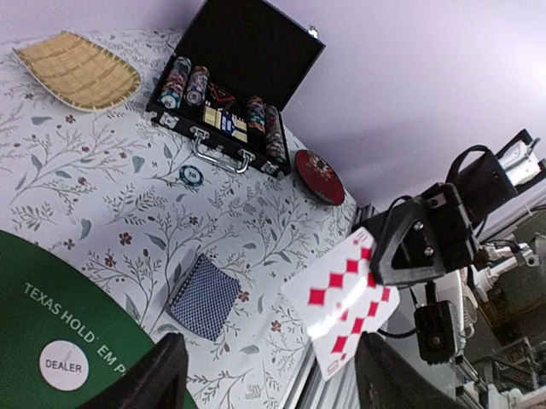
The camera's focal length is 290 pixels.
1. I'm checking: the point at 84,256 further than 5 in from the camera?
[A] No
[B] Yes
B
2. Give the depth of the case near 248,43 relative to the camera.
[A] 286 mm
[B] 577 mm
B
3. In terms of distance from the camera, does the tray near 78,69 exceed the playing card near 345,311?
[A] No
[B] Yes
B
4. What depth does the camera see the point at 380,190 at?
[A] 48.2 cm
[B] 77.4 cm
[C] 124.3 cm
B
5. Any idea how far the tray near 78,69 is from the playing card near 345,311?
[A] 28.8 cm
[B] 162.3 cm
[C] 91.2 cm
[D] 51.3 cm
D
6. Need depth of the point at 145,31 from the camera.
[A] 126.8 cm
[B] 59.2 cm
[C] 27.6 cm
B
